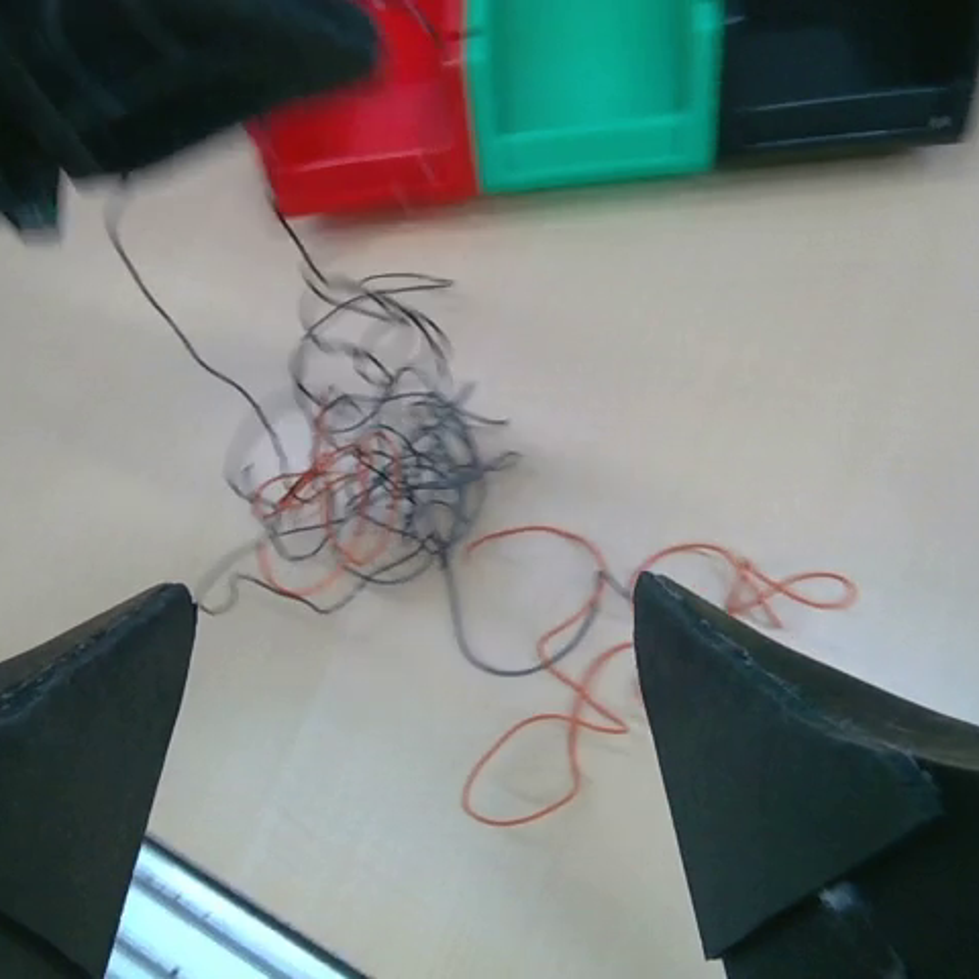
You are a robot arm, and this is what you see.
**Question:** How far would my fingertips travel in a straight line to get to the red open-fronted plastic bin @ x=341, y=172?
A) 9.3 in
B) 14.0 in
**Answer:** B

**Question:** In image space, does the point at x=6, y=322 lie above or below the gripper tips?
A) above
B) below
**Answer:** A

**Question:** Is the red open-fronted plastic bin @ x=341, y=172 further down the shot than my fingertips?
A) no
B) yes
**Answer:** A

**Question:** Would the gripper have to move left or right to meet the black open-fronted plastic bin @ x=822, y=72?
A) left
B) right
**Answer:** B

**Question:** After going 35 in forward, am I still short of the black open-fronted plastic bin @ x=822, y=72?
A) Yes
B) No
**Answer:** B

